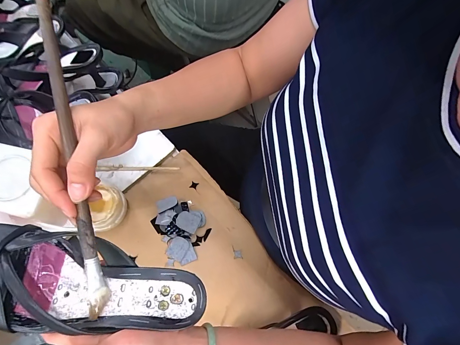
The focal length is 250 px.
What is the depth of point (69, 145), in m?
0.214
